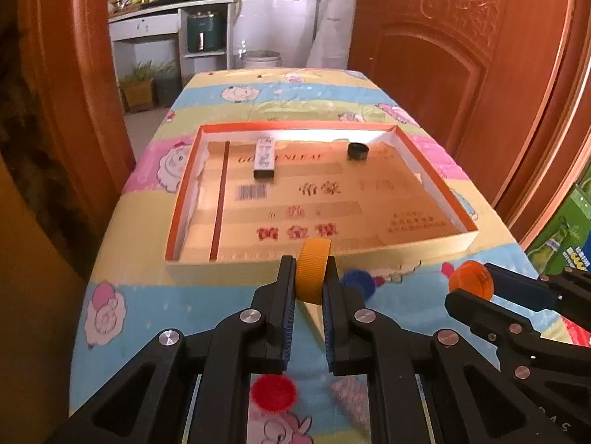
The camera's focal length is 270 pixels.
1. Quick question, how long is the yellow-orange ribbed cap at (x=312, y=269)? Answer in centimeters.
2.8cm, roughly.
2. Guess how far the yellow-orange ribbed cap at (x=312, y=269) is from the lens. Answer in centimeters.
That's 10.4cm.
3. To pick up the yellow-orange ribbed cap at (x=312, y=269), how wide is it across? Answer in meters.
Something like 0.012m.
